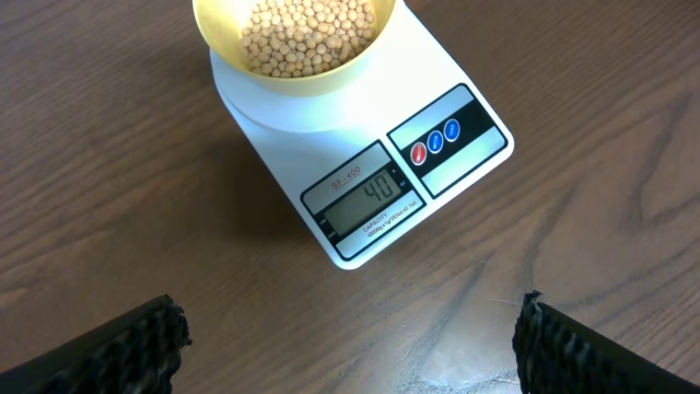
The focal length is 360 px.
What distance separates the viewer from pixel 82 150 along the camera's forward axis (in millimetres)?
277

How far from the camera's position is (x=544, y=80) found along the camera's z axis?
0.886 ft

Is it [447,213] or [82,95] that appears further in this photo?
[82,95]

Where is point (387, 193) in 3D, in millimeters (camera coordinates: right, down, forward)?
(23, -3, 241)

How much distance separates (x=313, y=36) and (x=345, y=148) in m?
0.074

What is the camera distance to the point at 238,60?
21.8 cm

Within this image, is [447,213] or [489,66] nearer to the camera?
[447,213]

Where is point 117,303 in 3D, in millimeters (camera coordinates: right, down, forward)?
(-169, 76, 252)

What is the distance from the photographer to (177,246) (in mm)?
258

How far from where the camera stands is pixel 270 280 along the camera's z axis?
25.0cm

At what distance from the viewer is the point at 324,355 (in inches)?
9.39

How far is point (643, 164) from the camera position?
25.4cm

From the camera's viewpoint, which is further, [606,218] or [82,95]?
[82,95]

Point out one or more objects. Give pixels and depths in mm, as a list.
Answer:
- display [366, 197]: 240 mm

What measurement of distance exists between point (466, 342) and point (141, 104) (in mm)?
303

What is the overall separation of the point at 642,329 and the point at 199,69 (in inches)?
14.68

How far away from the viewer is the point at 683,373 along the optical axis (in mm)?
226

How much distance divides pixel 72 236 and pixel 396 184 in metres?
0.243
